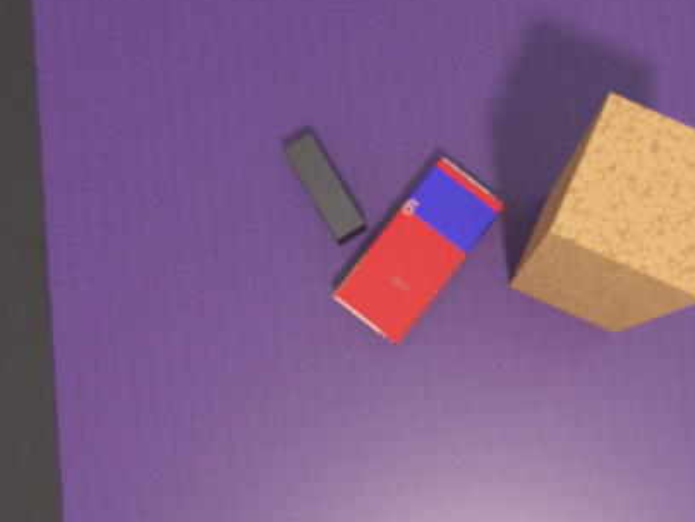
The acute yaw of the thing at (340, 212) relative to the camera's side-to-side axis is 59 deg.
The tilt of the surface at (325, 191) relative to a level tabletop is 0 deg.
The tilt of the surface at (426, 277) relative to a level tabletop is 0 deg.
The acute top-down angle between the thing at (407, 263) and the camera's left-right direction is 52 deg.
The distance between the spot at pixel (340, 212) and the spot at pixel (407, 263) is 5 cm.
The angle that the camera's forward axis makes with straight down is 8 deg.
